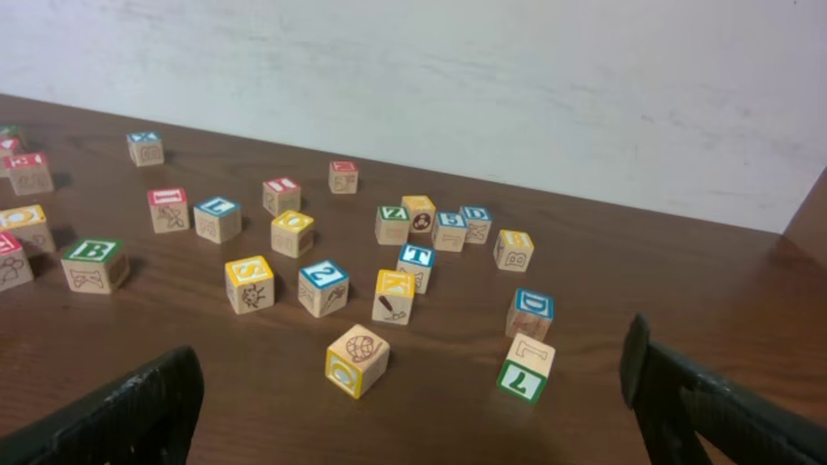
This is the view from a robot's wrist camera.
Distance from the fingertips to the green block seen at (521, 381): 8.9 inches.
